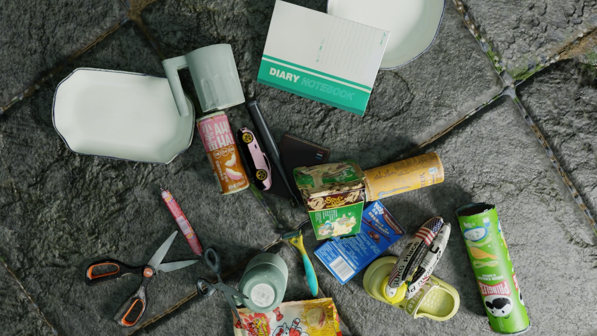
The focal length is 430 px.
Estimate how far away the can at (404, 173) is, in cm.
78.0
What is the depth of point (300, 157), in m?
0.80
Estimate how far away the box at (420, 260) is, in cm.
76.1
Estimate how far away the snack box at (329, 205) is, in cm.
76.4
